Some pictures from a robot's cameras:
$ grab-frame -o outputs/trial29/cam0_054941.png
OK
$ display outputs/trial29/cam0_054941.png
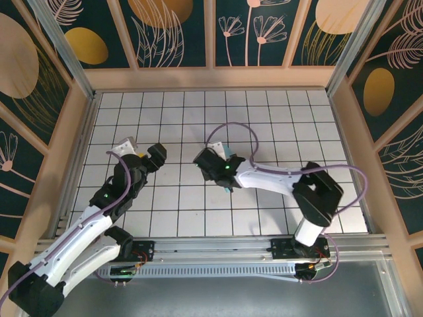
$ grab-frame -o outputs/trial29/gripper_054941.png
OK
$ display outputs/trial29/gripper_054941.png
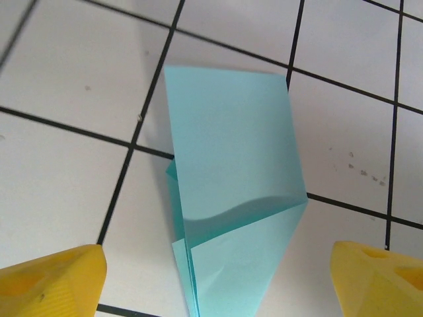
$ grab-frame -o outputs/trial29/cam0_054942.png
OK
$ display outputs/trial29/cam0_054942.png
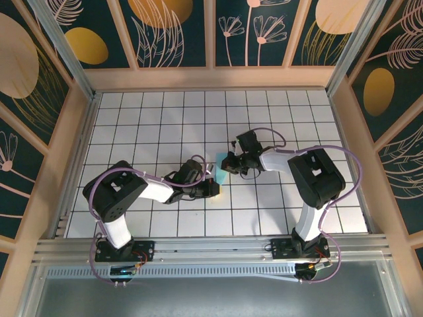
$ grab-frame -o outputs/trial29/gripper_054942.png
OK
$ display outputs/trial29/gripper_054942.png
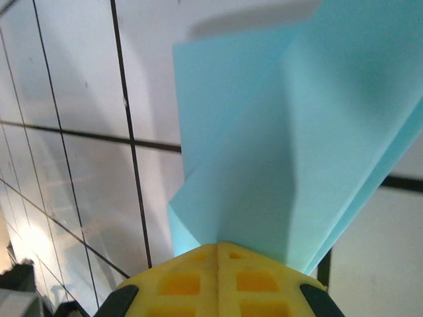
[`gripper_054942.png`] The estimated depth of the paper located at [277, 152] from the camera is 69 mm.
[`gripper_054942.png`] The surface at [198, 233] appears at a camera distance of 98 mm.
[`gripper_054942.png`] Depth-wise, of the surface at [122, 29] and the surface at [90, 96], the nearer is the surface at [122, 29].
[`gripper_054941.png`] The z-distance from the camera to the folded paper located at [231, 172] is 167 mm.
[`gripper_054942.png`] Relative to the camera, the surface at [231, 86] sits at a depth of 88 mm.
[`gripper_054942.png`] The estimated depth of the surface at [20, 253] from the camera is 487 mm.
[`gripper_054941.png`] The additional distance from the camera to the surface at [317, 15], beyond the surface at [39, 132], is 63 mm.
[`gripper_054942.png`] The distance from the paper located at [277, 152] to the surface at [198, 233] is 47 mm.
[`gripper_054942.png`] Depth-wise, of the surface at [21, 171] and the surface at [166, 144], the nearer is the surface at [166, 144].
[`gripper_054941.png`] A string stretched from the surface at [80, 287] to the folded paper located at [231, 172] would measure 107 mm.
